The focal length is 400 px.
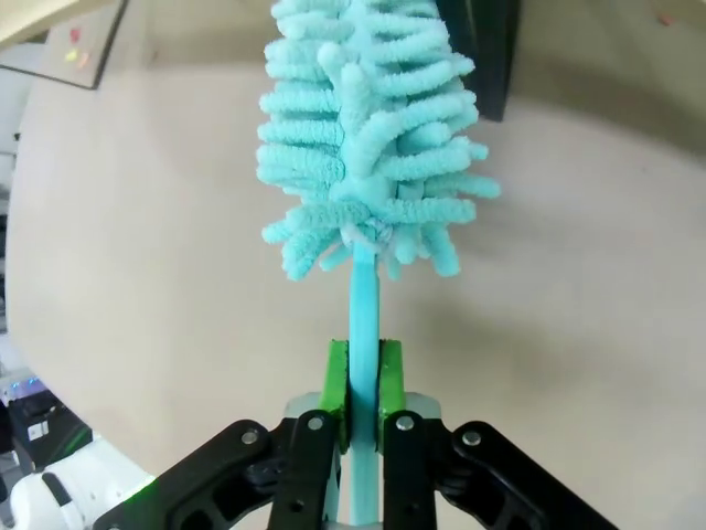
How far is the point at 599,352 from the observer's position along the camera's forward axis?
207 millimetres

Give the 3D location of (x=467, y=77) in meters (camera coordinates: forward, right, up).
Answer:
(0.220, 0.070, 0.119)

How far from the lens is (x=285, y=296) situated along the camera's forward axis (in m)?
0.279

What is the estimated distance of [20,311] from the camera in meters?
0.449

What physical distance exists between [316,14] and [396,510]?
5.09 inches

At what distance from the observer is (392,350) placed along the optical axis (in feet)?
0.436

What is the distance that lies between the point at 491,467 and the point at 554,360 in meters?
0.159

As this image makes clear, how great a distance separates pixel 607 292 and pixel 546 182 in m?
0.075

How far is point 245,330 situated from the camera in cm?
29.4

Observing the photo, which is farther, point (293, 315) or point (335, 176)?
point (293, 315)

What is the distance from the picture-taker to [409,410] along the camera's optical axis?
11.1 cm

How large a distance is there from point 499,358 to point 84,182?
0.432m

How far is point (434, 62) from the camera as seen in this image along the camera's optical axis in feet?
0.332

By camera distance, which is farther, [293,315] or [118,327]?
[118,327]

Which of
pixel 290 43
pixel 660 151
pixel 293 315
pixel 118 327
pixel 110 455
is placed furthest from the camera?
pixel 110 455

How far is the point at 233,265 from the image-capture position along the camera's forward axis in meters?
0.293

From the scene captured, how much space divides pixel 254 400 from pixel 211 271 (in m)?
0.107

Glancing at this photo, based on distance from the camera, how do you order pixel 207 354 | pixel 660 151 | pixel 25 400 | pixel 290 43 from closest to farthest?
pixel 290 43
pixel 660 151
pixel 207 354
pixel 25 400

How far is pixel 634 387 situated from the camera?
0.199m

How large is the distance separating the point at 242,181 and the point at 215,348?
0.134m

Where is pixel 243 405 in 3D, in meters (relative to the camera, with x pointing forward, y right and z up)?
(0.302, -0.089, -0.108)

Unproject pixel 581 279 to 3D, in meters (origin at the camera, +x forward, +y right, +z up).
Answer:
(0.209, 0.135, -0.005)

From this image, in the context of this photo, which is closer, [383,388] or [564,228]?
[383,388]
